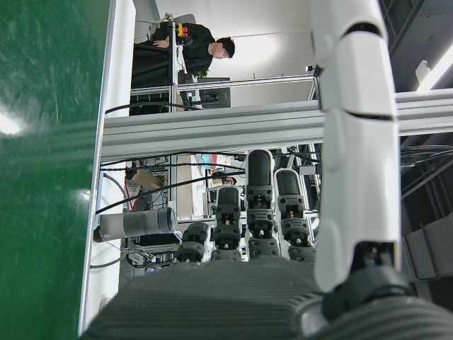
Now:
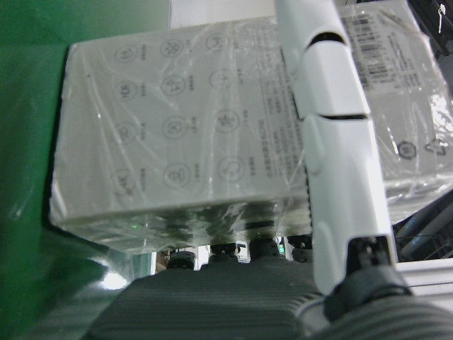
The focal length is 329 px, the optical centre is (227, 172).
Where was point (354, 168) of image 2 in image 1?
moved
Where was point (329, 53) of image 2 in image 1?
moved
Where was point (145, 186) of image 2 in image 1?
out of view
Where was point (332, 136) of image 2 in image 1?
moved
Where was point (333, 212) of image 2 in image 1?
moved
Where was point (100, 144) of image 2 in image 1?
out of view
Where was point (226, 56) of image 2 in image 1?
out of view
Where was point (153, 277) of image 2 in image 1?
on the gripper
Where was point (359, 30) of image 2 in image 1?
out of view
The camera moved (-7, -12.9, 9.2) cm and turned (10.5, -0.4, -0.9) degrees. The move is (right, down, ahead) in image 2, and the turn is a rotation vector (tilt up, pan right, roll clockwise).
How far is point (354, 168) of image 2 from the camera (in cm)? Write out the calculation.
Same point in image 1: it moved, so can't triangulate
Estimated depth ≈ 7.8 cm
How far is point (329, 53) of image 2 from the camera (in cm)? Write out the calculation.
Same point in image 1: it moved, so can't triangulate
Estimated depth ≈ 8.9 cm
